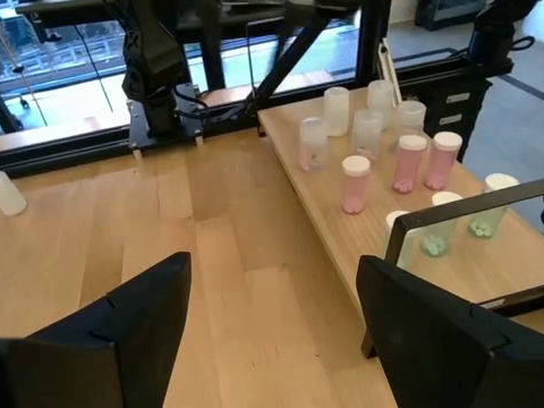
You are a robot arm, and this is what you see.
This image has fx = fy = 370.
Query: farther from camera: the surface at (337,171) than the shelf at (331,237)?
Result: yep
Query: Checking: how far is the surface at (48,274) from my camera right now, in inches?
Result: ~16.9in
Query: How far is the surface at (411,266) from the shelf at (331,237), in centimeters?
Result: ~8.1cm
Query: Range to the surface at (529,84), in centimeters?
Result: ~248.9cm
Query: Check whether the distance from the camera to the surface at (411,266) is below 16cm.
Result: nope
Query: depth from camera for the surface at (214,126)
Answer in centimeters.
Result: ~63.6cm
